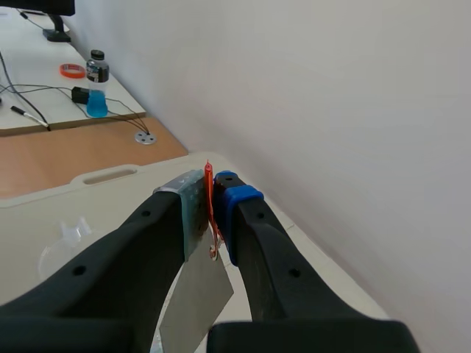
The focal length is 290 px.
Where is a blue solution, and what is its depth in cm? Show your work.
Position in the image: (97, 108)
Edges: (97, 90), (97, 117)
Apparent span = 117 - 90 = 27 px
Actual span ~ 9.2 cm
Depth = focal length * actual span / apparent span = 290 * 9.2 / 27 = 98.8 cm
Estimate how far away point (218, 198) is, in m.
0.117
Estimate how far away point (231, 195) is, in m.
0.102
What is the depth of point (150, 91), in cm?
111.9
